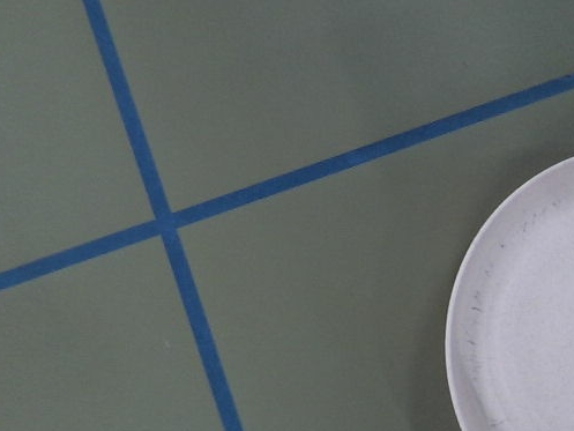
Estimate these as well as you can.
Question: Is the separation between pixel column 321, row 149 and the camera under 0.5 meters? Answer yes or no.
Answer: Yes

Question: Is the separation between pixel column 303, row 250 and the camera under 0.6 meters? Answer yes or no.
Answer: Yes

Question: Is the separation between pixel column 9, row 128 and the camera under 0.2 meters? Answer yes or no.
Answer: No

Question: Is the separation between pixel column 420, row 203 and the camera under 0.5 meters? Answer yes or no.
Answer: Yes

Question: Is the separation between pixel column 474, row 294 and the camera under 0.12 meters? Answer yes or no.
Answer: No

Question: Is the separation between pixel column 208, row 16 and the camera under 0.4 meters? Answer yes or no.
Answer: Yes

